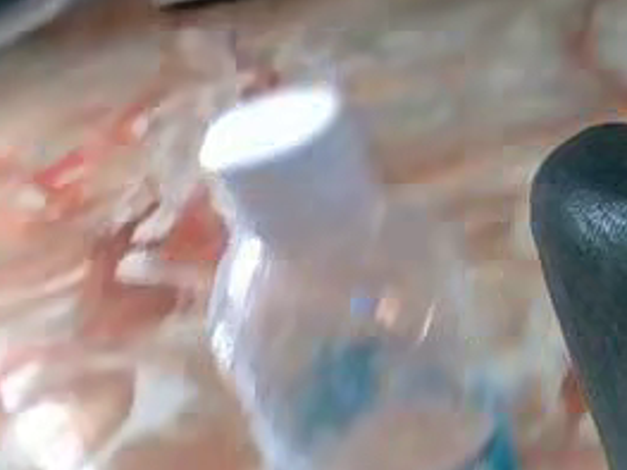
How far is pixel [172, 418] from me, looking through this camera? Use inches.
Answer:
Roughly 13.9 in.
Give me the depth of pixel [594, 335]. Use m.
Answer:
That's 0.092 m.
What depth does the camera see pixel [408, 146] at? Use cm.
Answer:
Roughly 47.3 cm.
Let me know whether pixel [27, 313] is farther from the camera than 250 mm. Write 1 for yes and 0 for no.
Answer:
1
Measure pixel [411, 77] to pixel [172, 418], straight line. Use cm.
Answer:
Somewhere around 26.4 cm.
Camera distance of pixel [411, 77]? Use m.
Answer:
I'd estimate 0.540 m.
